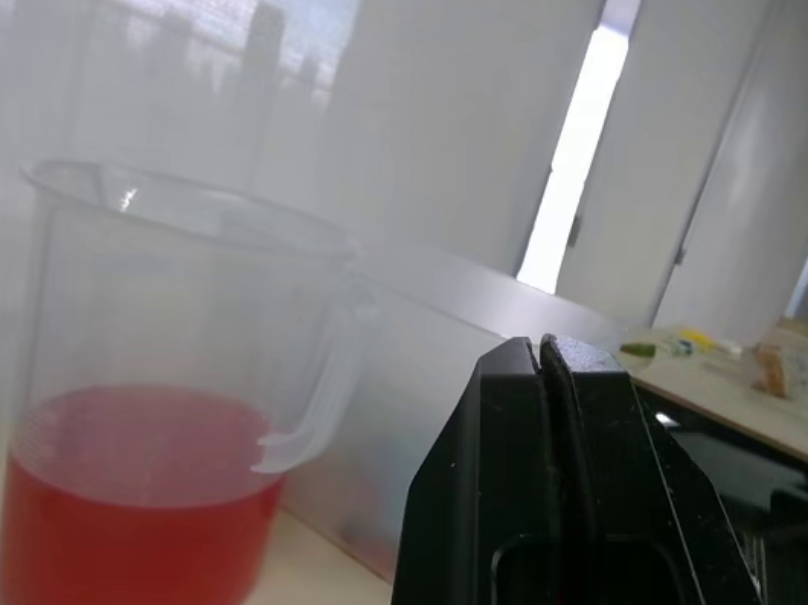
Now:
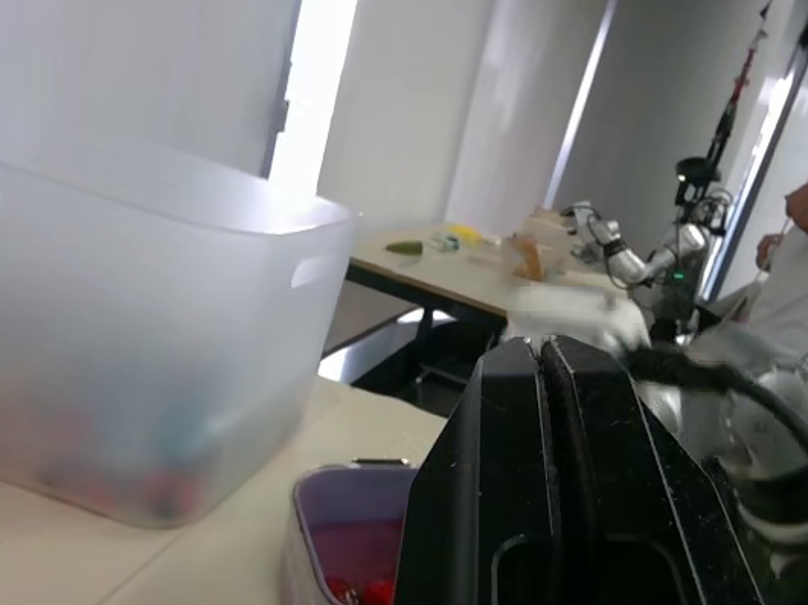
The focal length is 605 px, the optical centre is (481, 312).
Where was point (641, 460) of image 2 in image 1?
on the gripper
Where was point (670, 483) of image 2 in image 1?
on the gripper
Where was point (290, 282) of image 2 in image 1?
hidden
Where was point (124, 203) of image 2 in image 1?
[443, 313]
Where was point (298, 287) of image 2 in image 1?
hidden
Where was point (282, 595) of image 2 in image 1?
out of view
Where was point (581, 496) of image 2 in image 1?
on the gripper
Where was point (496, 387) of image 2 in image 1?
on the gripper
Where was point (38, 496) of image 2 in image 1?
[336, 548]
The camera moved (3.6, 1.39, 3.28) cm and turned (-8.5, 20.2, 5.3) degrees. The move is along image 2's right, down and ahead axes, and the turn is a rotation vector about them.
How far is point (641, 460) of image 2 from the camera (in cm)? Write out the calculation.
Match in image 1: it moves with the camera, so can't triangulate
Estimated depth ~ 6.3 cm
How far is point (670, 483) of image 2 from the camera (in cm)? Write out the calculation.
Match in image 1: it moves with the camera, so can't triangulate
Estimated depth ~ 6.2 cm
